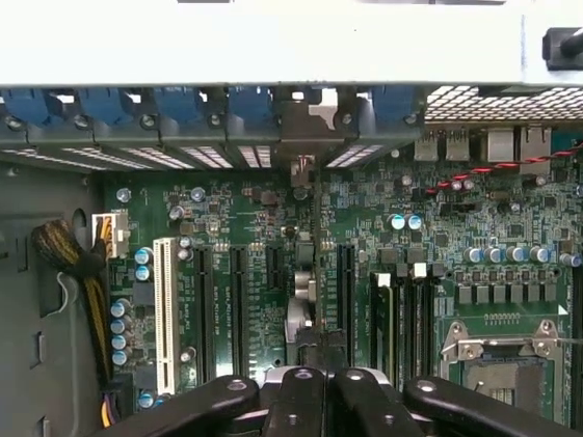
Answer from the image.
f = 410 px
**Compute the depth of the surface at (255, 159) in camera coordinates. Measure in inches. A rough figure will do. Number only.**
7

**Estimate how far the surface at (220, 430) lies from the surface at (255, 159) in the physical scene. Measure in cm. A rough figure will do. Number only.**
12

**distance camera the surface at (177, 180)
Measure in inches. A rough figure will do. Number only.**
9

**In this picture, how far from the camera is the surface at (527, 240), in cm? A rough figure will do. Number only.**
24

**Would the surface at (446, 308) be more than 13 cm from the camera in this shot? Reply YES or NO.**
YES

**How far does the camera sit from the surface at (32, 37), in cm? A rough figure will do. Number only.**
8

